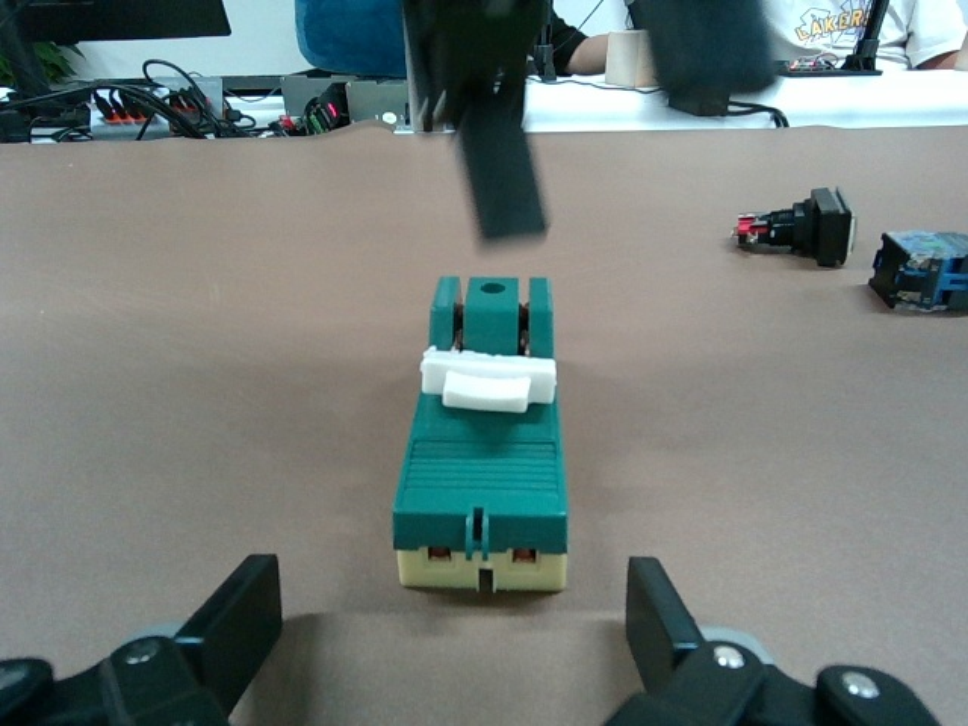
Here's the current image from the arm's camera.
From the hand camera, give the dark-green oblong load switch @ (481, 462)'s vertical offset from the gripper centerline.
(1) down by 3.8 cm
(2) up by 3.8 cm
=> 2
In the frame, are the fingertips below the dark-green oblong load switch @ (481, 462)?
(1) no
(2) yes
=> 2
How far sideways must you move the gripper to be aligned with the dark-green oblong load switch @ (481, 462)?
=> right by 0.8 cm
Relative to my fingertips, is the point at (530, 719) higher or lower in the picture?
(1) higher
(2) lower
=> 2
